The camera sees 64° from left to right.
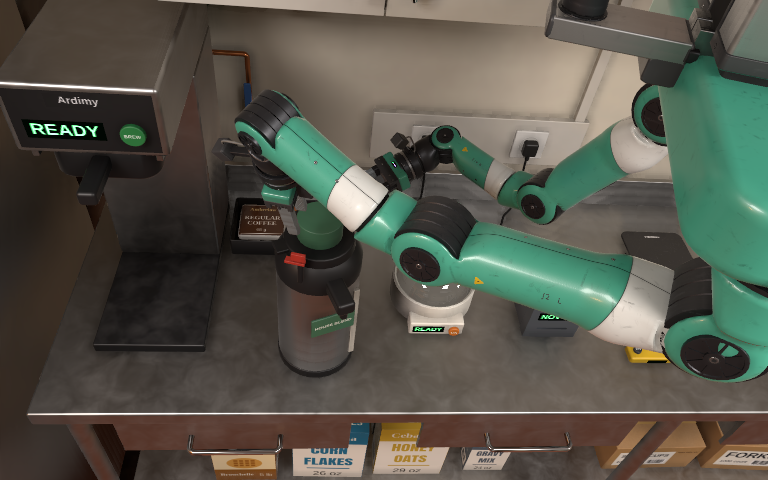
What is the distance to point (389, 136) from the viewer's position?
1516mm

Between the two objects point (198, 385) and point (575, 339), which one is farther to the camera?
point (575, 339)

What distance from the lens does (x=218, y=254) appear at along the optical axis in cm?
142.9

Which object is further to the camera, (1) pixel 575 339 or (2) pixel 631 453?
(2) pixel 631 453

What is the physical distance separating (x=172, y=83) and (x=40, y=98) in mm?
179

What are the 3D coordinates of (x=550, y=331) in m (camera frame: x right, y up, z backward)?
(0.374, -0.205, -1.376)

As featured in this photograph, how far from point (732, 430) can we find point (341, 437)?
0.888 m

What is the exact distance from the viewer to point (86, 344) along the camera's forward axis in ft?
4.133

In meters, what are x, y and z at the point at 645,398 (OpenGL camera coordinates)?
(0.556, -0.337, -1.304)

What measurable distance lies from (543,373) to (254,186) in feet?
2.810

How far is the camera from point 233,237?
1.476 m

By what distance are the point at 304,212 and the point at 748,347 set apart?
2.259 ft

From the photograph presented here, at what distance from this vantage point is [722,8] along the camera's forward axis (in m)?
0.589

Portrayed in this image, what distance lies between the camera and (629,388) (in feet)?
4.321

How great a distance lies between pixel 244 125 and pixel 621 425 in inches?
42.21

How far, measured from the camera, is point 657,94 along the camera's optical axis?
0.847 metres

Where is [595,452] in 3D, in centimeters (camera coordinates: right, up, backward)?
(66.3, -66.6, -192.1)

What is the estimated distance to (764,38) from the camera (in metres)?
0.536

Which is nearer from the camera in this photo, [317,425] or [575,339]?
[317,425]

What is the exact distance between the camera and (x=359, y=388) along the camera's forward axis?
4.109 feet

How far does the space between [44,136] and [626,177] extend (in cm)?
140.7

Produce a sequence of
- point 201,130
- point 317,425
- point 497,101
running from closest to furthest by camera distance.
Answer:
point 201,130 → point 317,425 → point 497,101

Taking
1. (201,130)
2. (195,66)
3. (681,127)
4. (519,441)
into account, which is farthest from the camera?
(519,441)
